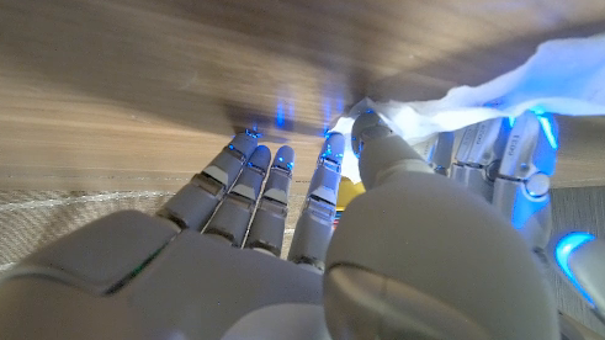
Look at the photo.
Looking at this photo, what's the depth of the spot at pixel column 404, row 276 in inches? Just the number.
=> 2.1
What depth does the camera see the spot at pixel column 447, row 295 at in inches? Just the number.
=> 2.0
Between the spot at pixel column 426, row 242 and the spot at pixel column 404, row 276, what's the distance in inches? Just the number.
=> 0.3
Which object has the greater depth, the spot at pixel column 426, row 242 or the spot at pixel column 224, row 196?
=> spot at pixel column 224, row 196
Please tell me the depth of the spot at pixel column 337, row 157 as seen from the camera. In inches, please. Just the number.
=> 5.2
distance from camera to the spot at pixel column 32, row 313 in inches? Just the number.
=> 1.8
